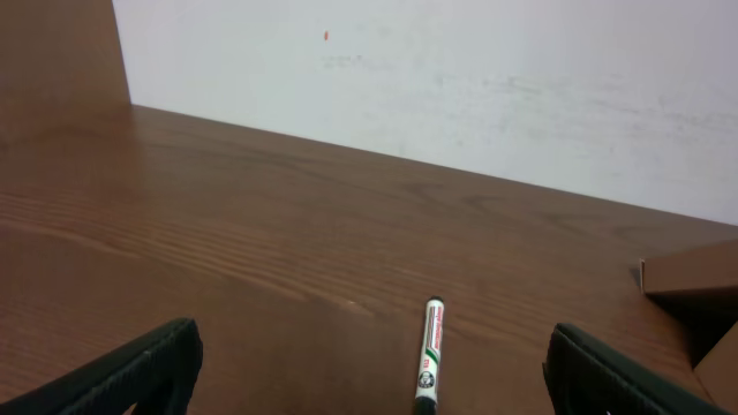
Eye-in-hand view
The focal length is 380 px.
Prompt: Could you tell me how far to the left or right the black marker is from the fingers?
Response: 38 mm to the right

Prompt: How far ahead along the tool axis is the black marker from the TCP?
Response: 101 mm

Prompt: Tool frame: the black marker's up/down offset from the tool axis?
Response: 151 mm down

